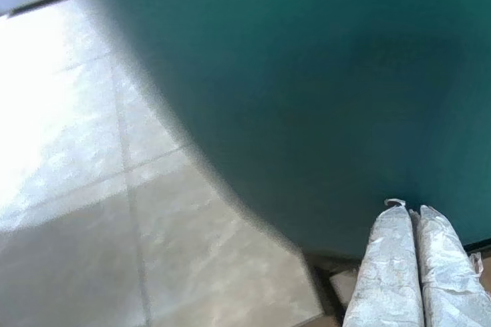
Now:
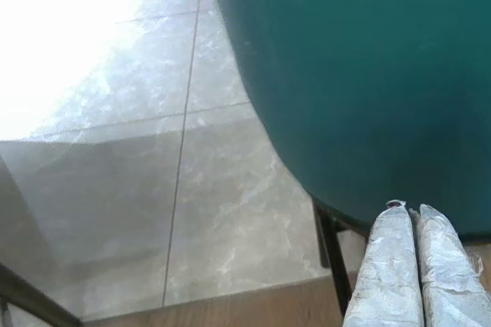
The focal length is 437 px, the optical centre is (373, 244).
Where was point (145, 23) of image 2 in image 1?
[58, 77]
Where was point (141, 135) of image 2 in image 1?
[87, 204]
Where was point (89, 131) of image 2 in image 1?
[28, 213]
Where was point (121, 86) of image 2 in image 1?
[51, 154]
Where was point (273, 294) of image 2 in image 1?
out of view
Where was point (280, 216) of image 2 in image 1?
[256, 261]
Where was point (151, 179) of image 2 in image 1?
[109, 251]
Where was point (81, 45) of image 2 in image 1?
out of view
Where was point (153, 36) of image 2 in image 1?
[71, 91]
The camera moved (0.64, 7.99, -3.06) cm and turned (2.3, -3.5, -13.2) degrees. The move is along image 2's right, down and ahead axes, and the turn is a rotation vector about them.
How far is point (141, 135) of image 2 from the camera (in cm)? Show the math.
Match in image 1: (87, 204)
Lens distortion: small
Without the rotation = (87, 204) rotated by (-2.3, 3.5, 13.2) degrees = (139, 164)
Disparity in y = 164 - 135 = 29 px
Pixels from centre = 164 - 244 = -80 px
Depth = (focal length * move down - pixels from centre * move ahead) / disparity = (437 * 7.99 - (-80) * (-3.06)) / 29 = (3491.63 - 244.8) / 29 = 3246.83 / 29 = 112.0 cm
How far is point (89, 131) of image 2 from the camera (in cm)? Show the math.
Match in image 1: (28, 213)
Lens distortion: small
Without the rotation = (28, 213) rotated by (-2.3, 3.5, 13.2) degrees = (84, 160)
Disparity in y = 160 - 131 = 29 px
Pixels from centre = 160 - 244 = -84 px
Depth = (focal length * move down - pixels from centre * move ahead) / disparity = (437 * 7.99 - (-84) * (-3.06)) / 29 = (3491.63 - 257.04) / 29 = 3234.59 / 29 = 111.5 cm
